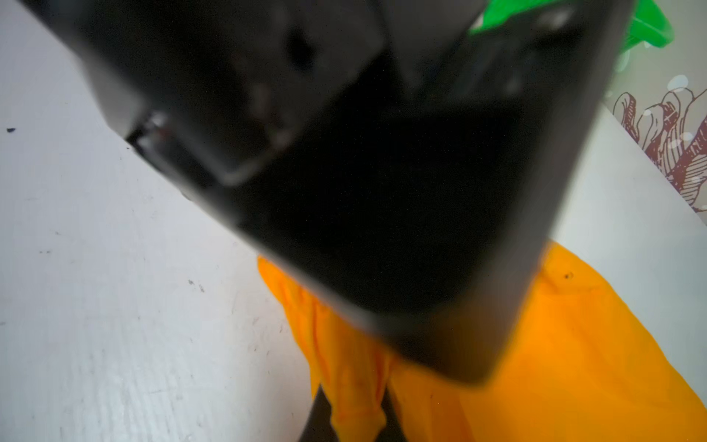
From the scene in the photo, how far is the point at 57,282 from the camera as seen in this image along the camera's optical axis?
4.69 inches

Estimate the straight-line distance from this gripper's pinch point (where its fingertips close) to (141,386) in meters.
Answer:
0.101

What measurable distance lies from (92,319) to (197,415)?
66 millimetres

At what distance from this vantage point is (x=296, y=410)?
5.05 inches

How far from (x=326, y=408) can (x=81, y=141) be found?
0.194 meters

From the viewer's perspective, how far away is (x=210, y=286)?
137 millimetres

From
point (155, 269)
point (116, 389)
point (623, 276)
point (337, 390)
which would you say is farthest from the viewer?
point (623, 276)

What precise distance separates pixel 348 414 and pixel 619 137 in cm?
52.1

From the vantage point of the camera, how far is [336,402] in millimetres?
67

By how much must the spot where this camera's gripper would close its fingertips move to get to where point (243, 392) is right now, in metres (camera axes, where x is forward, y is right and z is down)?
(0.030, -0.054, 0.032)

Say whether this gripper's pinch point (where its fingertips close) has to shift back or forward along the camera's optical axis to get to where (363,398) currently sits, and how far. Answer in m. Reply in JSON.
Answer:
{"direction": "back", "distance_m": 0.024}

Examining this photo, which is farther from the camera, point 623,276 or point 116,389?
point 623,276

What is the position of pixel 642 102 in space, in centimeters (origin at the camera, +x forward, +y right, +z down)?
(37.2, 43.5, -16.2)

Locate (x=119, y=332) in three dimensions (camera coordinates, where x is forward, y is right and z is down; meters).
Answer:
(0.119, -0.112, 0.052)

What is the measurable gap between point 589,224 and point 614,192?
3.43 inches

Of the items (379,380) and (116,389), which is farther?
(116,389)

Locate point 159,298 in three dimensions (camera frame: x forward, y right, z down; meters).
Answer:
(0.128, -0.100, 0.040)

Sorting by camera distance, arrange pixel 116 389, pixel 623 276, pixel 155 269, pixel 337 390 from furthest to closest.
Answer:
pixel 623 276
pixel 155 269
pixel 116 389
pixel 337 390

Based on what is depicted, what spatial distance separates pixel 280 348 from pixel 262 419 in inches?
1.18

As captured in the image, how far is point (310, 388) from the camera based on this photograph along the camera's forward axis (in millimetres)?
132

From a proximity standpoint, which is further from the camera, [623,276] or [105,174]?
[623,276]

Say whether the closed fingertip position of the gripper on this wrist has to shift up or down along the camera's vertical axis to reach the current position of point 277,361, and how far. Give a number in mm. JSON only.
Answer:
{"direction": "down", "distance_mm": 23}

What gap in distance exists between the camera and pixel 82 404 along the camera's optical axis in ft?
0.350

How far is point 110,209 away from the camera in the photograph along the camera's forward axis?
13.7 cm

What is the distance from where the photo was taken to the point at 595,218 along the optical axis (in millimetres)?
270

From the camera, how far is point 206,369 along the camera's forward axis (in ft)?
0.405

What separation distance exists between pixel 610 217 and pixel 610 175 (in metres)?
0.074
